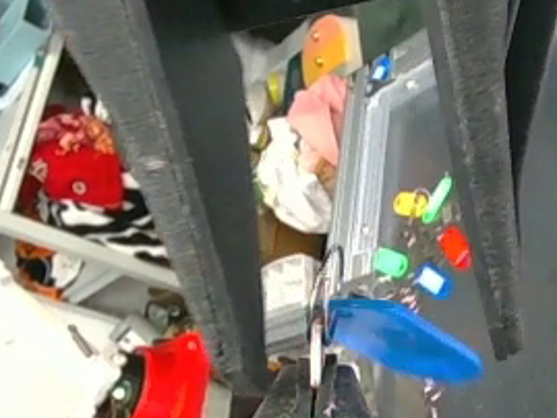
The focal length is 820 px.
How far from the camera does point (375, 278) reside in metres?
0.793

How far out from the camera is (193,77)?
4.94 inches

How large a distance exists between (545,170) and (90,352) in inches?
23.14

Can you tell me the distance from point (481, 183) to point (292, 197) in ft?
6.180

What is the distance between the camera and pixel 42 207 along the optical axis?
2030 mm

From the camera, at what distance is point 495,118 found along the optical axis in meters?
0.106

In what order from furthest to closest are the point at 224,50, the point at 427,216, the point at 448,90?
the point at 427,216, the point at 224,50, the point at 448,90

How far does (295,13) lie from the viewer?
165 mm

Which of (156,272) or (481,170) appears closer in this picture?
(481,170)

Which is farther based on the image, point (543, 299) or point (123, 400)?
point (123, 400)

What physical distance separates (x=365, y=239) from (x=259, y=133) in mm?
1658

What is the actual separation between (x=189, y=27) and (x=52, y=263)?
2.126 m

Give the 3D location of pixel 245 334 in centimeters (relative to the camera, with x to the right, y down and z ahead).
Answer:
(-0.5, 1.9, 12.1)

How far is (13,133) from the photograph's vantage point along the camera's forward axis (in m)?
2.000

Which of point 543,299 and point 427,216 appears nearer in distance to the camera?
point 543,299

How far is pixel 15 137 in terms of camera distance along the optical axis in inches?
78.10

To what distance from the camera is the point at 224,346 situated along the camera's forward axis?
0.120 m

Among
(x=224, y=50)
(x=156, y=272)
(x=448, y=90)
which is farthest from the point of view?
(x=156, y=272)

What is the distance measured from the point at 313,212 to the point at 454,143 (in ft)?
6.185

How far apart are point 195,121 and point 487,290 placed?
1.91 inches

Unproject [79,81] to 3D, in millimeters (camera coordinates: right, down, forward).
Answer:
(-510, -326, 2195)

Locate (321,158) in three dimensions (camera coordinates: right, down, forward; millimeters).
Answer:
(108, -120, 1981)

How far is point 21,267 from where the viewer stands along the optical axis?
7.303 ft
